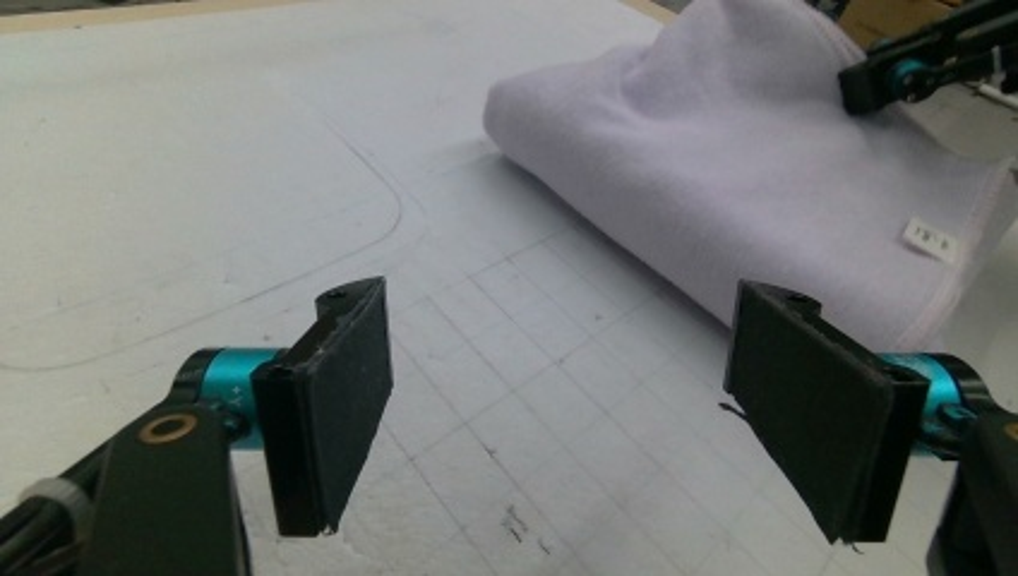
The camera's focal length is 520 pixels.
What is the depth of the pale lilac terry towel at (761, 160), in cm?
21.9
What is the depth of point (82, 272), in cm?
17.2
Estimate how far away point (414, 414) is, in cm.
15.8
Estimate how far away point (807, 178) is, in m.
0.217
